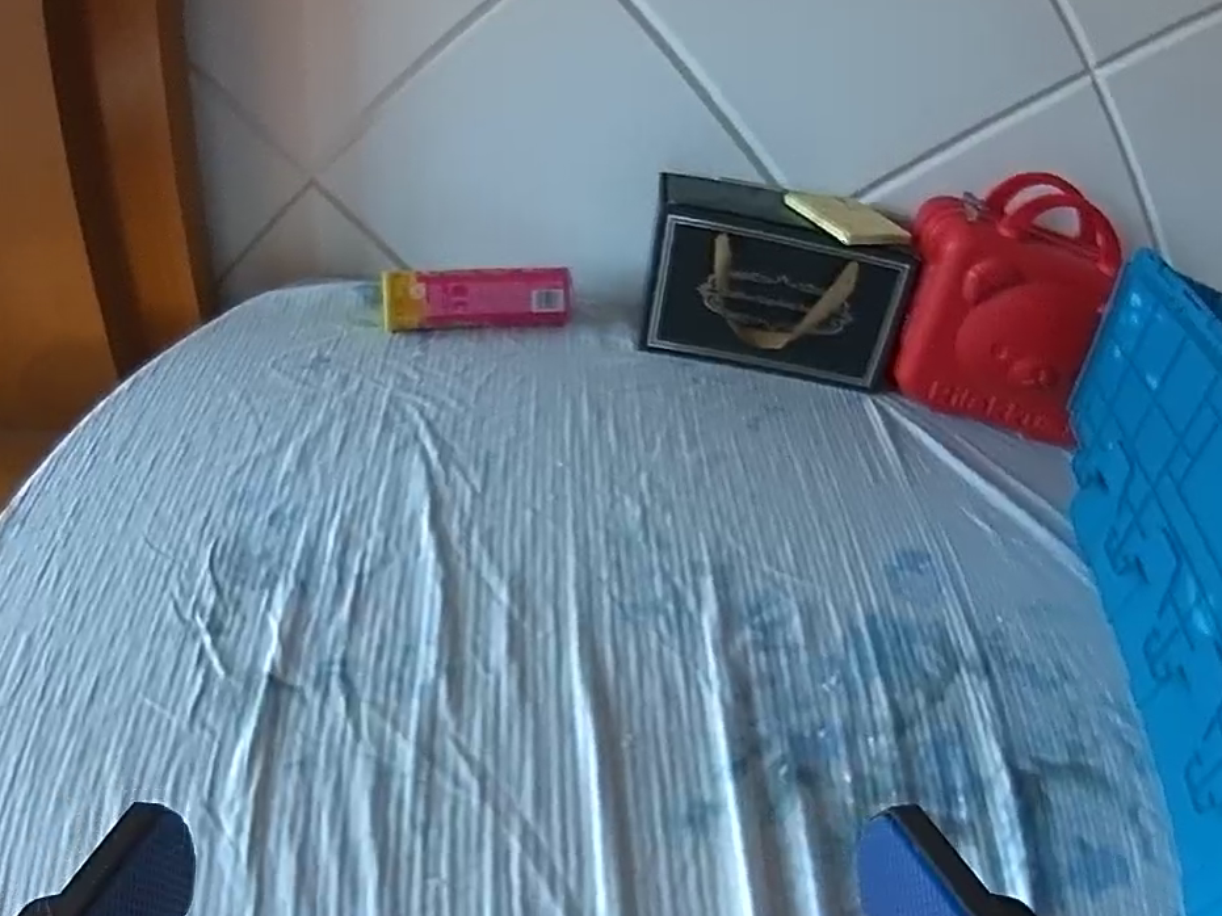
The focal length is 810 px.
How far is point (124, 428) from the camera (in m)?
0.759
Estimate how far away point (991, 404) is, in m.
0.813
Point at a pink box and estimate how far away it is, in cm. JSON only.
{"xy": [415, 295], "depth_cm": 85.3}
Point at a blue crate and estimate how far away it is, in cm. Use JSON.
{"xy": [1217, 427], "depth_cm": 44.7}
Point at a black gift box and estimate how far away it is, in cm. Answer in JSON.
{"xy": [751, 284], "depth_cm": 80.3}
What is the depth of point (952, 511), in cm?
74.5
